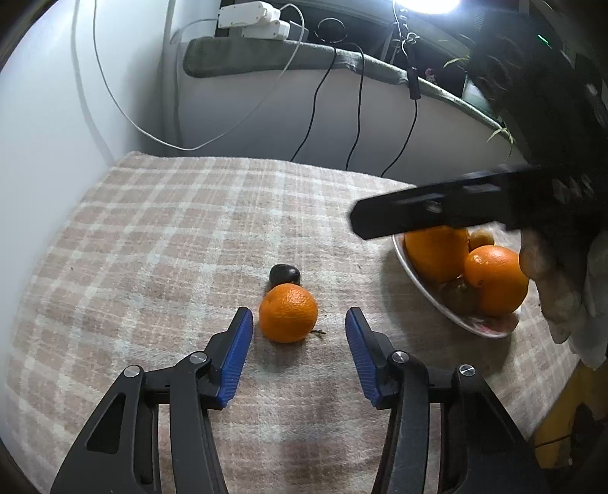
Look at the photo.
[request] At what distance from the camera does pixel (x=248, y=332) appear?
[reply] 10.9 centimetres.
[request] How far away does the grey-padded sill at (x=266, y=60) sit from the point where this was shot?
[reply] 30.7 centimetres.
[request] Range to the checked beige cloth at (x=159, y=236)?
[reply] 18.3 centimetres.
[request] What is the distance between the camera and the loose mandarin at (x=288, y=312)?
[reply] 12.8 centimetres.
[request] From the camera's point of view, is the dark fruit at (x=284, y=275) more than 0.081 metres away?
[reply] Yep.
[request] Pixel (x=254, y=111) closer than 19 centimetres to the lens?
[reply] Nope.
